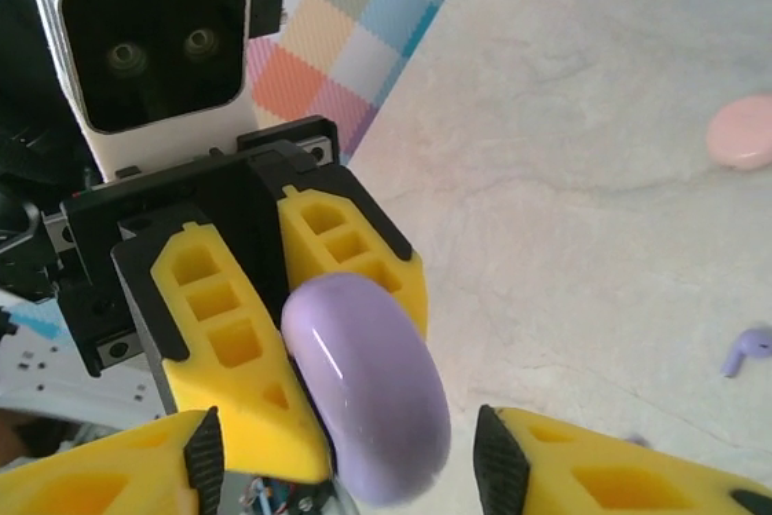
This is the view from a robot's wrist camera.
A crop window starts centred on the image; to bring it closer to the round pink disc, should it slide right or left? right
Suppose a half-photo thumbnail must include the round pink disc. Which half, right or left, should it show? right
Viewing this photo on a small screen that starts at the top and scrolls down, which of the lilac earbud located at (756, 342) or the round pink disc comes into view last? the lilac earbud
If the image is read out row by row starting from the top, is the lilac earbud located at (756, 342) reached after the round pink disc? yes
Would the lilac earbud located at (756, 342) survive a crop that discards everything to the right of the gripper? no
